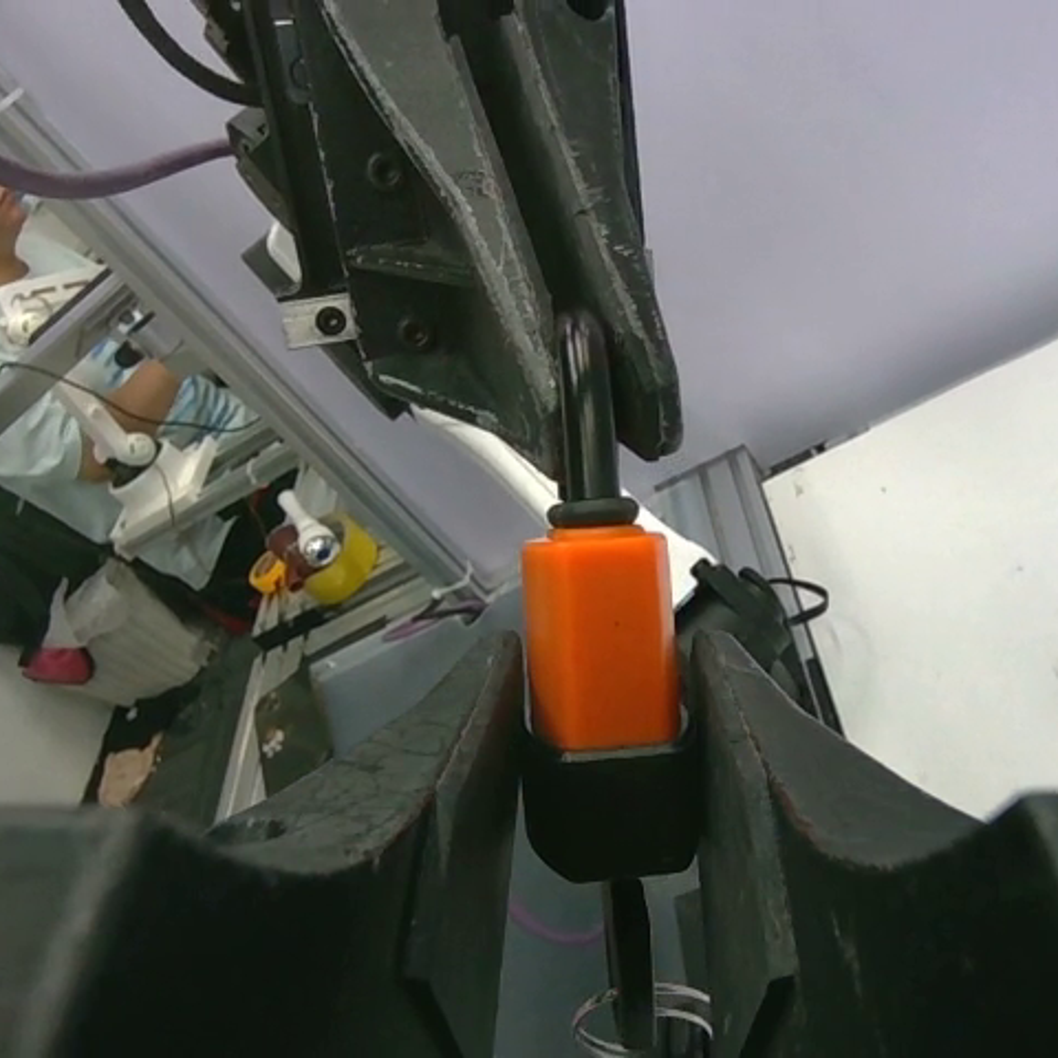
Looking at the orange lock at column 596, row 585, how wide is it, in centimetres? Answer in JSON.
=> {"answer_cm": 1.9}
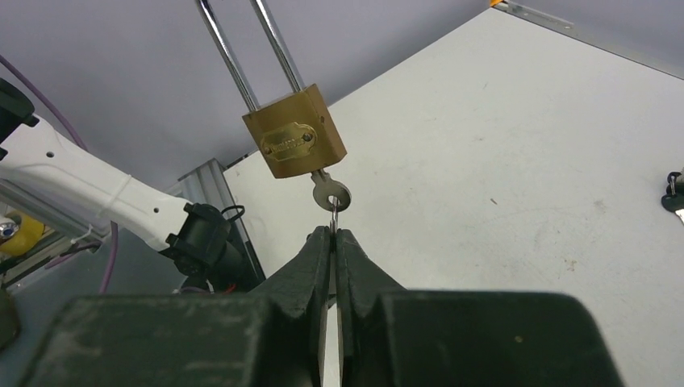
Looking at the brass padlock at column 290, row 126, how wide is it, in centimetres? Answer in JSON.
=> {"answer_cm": 2.6}
